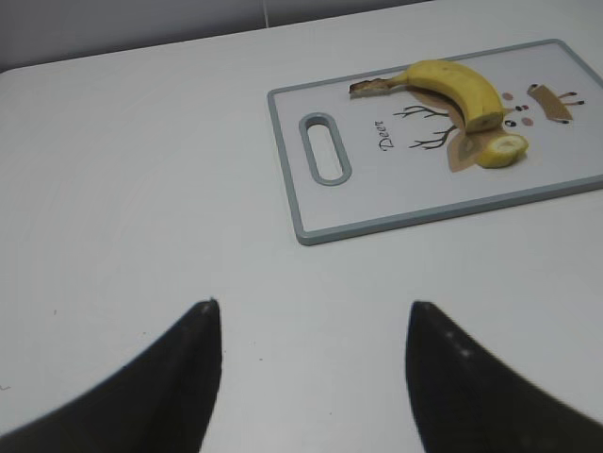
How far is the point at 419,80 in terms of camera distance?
1.670 feet

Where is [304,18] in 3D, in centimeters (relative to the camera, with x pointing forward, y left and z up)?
(67.8, 0.0, 28.1)

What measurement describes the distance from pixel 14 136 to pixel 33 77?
122mm

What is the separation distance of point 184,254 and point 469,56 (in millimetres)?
406

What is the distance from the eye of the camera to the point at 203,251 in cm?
42.0

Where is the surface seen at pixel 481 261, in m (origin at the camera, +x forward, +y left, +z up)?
(0.386, -0.147, -0.042)

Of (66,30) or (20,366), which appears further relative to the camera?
(66,30)

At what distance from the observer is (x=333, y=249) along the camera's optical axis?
16.08 inches

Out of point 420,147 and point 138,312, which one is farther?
point 420,147

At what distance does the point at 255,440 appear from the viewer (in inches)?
12.45

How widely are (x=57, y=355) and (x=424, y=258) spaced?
0.307 meters

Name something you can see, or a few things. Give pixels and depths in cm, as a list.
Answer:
- board (377, 222): 41.3 cm

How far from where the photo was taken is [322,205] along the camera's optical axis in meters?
0.434

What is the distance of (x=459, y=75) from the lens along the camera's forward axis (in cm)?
49.1

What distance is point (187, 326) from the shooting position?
10.1cm

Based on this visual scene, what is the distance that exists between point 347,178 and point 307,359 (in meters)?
0.180

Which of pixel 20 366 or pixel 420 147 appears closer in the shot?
pixel 20 366

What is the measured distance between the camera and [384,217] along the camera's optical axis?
1.361 ft
